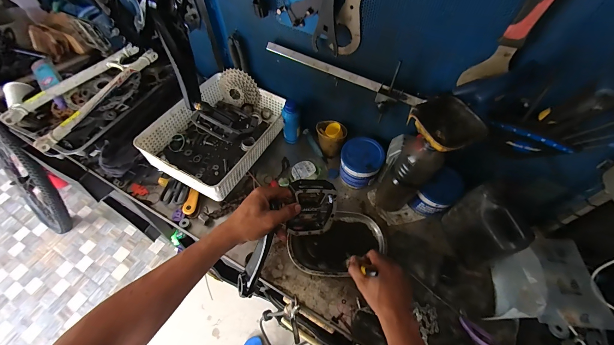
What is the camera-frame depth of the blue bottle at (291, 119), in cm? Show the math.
Edge pixels: (291, 99), (290, 144)
Physical size across the line of sight ≈ 12.3 cm
Size in the image = √((291 − 290)² + (144 − 99)²) = 45 px
Focal length ≈ 270 px
Depth = focal length × physical size / size in the image = 270 × 12.3 / 45 = 73.8 cm
